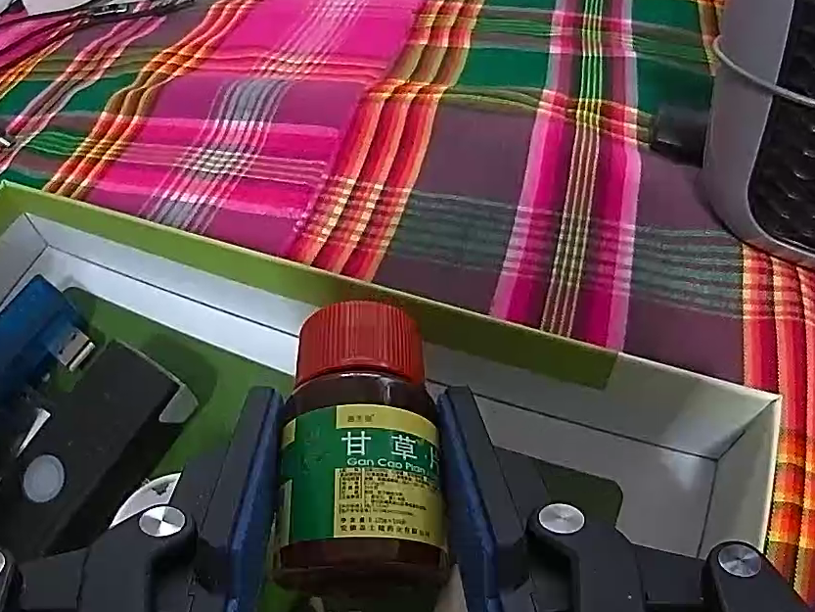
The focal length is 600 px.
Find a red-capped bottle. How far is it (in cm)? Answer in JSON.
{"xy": [360, 460], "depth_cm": 9.9}
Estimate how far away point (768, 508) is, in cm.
8.5
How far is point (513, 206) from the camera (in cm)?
19.1
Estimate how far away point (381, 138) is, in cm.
21.8
